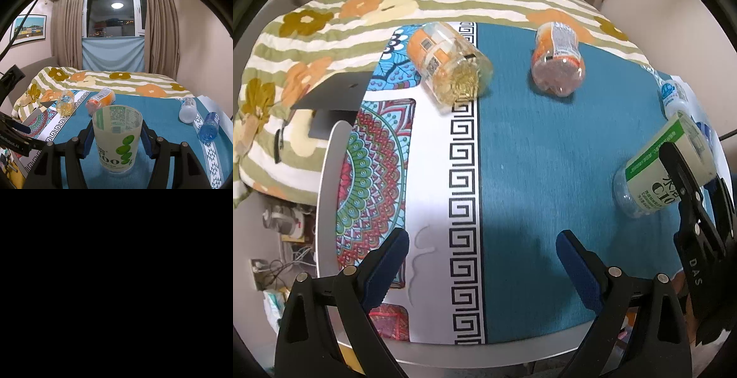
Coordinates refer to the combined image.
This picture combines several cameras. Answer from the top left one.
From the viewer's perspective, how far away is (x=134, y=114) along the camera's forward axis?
0.360 feet

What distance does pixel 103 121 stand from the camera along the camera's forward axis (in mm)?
120

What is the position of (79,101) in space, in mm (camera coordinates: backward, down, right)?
(-323, 8, -145)

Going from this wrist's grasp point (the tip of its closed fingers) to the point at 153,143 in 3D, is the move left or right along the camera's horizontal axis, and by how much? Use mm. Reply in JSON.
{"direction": "right", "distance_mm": 32}

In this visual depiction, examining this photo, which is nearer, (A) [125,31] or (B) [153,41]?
(B) [153,41]

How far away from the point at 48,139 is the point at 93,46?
1.544 m

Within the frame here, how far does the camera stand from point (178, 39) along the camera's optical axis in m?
0.898

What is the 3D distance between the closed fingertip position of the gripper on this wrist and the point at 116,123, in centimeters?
0.3

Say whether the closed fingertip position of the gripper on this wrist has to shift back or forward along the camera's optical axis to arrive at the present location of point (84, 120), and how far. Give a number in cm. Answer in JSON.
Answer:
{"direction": "forward", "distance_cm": 10.8}

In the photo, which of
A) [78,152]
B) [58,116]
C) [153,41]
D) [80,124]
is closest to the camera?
[78,152]

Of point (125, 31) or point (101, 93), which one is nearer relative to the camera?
point (101, 93)

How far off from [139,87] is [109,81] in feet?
1.057

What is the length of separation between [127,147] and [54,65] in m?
1.740

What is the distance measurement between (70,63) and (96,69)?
1.590ft

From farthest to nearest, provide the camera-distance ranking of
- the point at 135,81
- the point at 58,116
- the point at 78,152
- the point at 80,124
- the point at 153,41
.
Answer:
the point at 153,41 → the point at 135,81 → the point at 58,116 → the point at 80,124 → the point at 78,152

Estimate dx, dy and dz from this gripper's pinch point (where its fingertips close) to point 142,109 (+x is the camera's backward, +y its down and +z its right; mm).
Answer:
(-146, -3, 79)

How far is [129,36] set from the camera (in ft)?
3.975

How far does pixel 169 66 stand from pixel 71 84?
1.468 meters

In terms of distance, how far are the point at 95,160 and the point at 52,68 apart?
1306mm

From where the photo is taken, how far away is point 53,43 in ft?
3.517

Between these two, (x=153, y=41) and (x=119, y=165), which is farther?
(x=153, y=41)

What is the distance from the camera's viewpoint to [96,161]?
0.140 m

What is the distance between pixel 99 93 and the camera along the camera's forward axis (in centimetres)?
25.5

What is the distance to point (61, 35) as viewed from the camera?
3.323 feet

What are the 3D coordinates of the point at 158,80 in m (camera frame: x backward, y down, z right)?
(-0.975, -0.229, 0.496)

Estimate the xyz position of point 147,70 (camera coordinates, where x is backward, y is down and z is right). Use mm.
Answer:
(-1361, -469, 494)

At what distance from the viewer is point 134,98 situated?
1.095 ft
